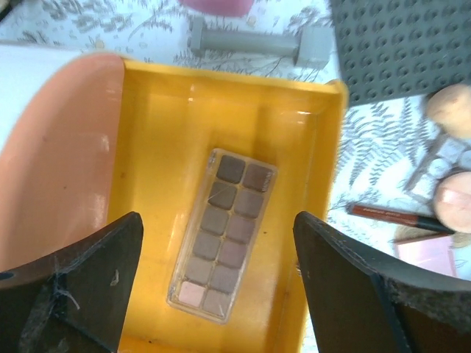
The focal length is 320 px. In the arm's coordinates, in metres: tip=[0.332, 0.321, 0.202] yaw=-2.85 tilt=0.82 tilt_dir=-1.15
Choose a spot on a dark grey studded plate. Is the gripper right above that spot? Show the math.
Dark grey studded plate: pixel (405, 40)
Where the gripper would land: (235, 196)
Error right in the image: about 0.157 m
Error up in the image: about 0.145 m
Image right, in the arm's axes = (cos(yaw), sin(yaw)) = (cos(-2.85), sin(-2.85)) = (-0.958, -0.287)
Image up, in the arm's axes = (-sin(yaw), cos(yaw)) = (0.287, -0.958)
Move = error right * image right + error up * image up = 0.157 * (-0.958, -0.287) + 0.145 * (0.287, -0.958) = (-0.109, -0.184) m
Target = tip + move = (0.332, 0.321) + (-0.109, -0.184) = (0.223, 0.137) m
Distance to move = sqrt((-0.109)^2 + (-0.184)^2) = 0.214 m
Lined up (within 0.02 m)? 0.214 >= 0.02, so no
